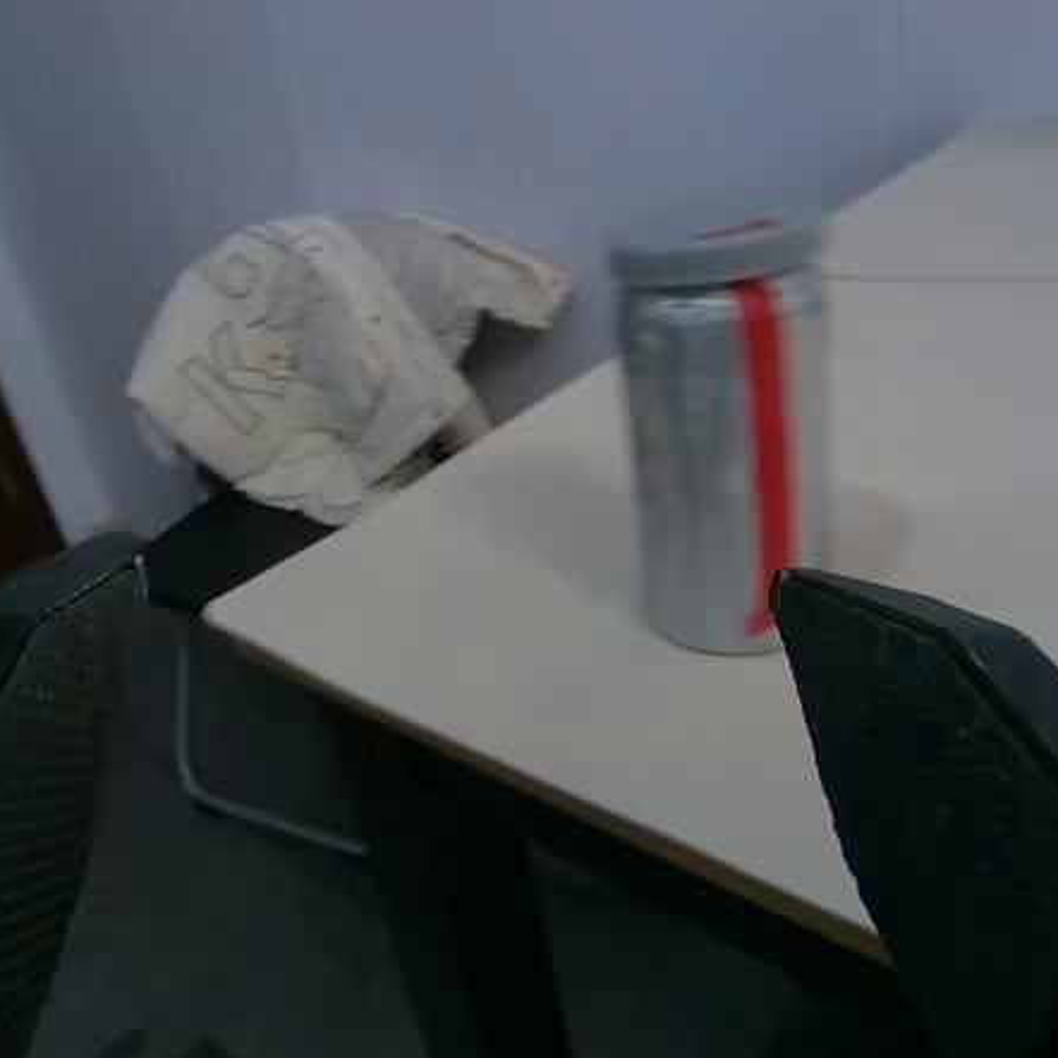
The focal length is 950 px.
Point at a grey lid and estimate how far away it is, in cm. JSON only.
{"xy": [652, 257], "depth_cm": 25.0}
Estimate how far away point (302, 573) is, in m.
0.394
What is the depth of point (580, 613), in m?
0.324
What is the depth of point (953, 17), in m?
0.784
